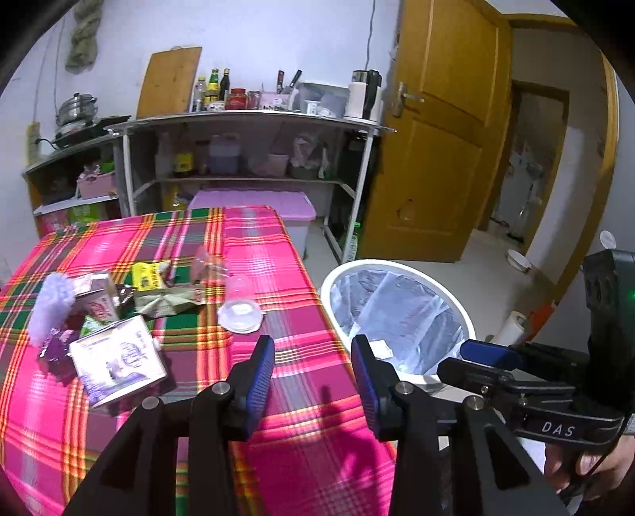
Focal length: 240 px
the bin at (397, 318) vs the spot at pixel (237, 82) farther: the spot at pixel (237, 82)
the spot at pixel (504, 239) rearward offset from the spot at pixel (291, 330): 215.8 centimetres
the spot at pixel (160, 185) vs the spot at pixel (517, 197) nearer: the spot at pixel (160, 185)
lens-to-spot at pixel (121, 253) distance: 29.4 centimetres
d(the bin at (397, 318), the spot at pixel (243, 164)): 107.0 centimetres
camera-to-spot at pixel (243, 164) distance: 110.9 centimetres
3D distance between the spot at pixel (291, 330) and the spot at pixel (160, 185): 131.2 centimetres
